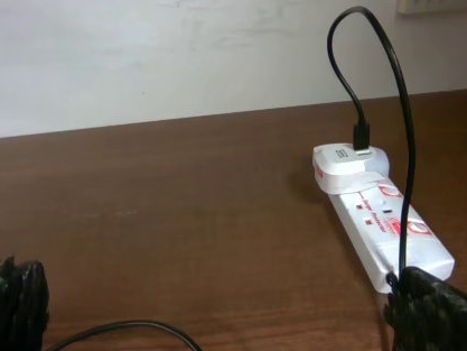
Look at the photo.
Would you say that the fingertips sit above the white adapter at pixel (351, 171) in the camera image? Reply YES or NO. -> NO
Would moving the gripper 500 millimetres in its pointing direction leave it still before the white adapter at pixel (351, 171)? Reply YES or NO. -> NO
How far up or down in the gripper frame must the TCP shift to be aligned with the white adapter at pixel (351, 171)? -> Down: 9.7 centimetres
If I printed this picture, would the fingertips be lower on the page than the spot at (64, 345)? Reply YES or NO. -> NO
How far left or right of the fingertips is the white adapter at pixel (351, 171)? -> Right: 12.3 centimetres
